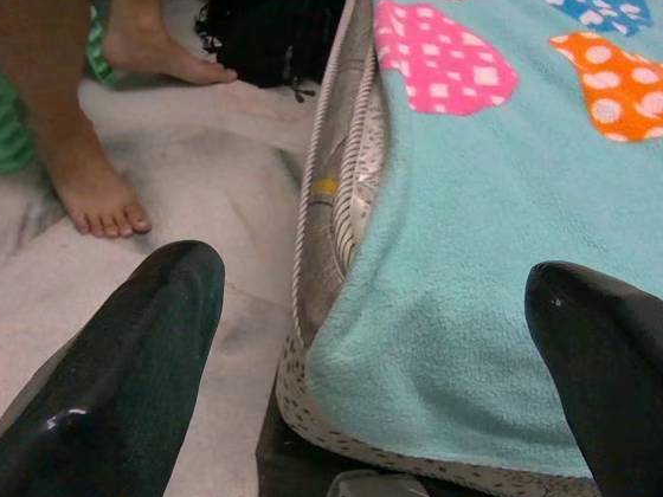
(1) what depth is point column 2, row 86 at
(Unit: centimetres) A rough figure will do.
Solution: Roughly 73 cm from the viewpoint.
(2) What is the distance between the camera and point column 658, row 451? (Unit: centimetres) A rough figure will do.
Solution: It's about 6 cm away.
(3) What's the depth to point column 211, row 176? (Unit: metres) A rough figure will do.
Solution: It's roughly 0.85 m from the lens.
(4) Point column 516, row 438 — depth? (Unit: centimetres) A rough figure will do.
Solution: The camera is 24 cm from point column 516, row 438.
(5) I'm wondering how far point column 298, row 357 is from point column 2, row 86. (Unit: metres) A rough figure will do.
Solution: Close to 0.72 m.
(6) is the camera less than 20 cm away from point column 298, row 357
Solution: no
